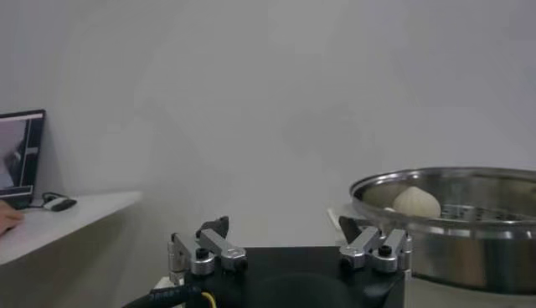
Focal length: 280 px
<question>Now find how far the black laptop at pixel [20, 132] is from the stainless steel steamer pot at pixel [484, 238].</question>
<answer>93.0 cm</answer>
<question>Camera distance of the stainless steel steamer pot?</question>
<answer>26.9 cm</answer>
